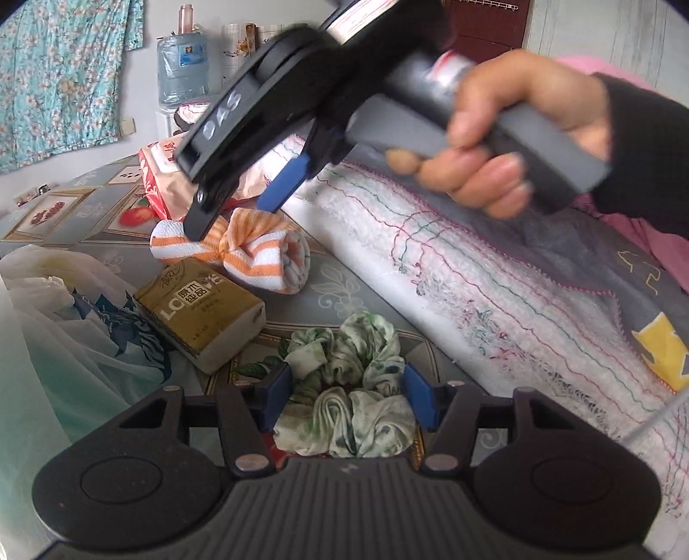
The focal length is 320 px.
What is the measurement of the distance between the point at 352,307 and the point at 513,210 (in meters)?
0.123

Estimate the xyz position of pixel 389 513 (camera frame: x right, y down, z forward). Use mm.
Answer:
(7, 38, 47)

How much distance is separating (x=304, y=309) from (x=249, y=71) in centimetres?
15.4

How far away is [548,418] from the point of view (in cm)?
7.5

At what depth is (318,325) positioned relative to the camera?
20.5cm

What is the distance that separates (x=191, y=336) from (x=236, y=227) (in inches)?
3.23

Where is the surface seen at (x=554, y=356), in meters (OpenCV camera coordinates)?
(0.117, 0.035, 0.154)

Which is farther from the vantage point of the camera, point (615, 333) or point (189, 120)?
point (189, 120)

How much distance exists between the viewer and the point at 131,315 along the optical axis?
17.2 centimetres

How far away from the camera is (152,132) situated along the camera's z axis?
136.8cm

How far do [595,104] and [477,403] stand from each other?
132mm

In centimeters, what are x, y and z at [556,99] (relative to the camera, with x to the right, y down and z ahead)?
(8.7, -8.1, 9.6)

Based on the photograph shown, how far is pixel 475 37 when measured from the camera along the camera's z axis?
71.56 inches

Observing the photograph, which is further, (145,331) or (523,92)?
(145,331)

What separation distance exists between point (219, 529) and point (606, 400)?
19.5cm

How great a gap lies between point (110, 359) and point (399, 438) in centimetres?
13.3

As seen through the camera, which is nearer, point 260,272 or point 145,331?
point 145,331

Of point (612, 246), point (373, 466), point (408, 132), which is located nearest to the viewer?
point (373, 466)

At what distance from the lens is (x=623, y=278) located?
22.8 cm

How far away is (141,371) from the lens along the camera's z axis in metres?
0.133

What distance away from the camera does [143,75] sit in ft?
3.702

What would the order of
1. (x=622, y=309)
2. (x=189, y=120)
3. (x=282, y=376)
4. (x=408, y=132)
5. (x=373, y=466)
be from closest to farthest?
1. (x=373, y=466)
2. (x=282, y=376)
3. (x=408, y=132)
4. (x=622, y=309)
5. (x=189, y=120)

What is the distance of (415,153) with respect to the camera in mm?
149
